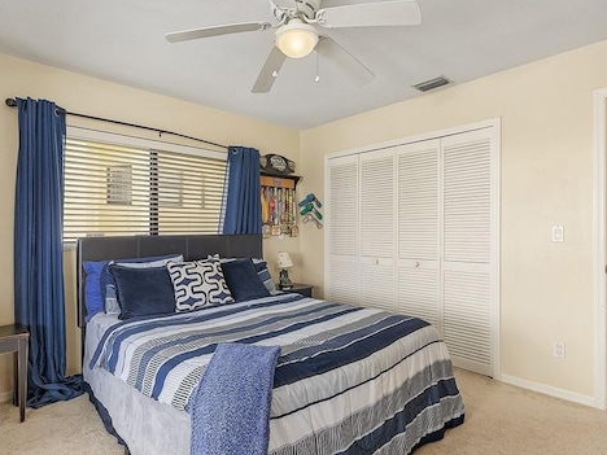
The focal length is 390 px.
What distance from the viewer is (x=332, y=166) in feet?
14.9

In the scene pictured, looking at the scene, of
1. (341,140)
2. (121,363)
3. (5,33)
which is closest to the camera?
(121,363)

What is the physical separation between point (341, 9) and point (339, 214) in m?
2.83

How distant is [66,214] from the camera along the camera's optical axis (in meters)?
3.23

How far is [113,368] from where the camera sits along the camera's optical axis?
7.37 ft

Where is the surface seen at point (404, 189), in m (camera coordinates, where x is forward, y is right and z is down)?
(3.84, 1.00, -0.37)

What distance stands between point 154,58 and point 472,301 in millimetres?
3180

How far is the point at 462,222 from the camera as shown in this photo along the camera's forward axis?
133 inches

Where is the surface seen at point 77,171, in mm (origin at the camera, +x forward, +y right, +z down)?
(3281, -1847, -453)

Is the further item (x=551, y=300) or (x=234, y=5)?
(x=551, y=300)

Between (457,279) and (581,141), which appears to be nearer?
(581,141)

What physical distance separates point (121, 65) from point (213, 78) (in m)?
0.68

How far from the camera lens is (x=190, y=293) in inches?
115

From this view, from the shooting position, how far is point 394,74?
318cm

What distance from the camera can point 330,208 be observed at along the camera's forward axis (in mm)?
4572

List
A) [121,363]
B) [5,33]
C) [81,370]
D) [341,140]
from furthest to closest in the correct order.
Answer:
[341,140] → [81,370] → [5,33] → [121,363]

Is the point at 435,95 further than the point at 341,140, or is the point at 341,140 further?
the point at 341,140

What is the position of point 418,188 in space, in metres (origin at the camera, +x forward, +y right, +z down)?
(3.71, 1.11, -0.37)

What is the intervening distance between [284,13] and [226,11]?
55cm

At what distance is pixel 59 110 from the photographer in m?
3.11

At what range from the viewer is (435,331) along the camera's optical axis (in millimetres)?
2407

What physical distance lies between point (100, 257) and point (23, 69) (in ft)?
4.89

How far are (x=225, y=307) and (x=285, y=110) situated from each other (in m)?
2.22
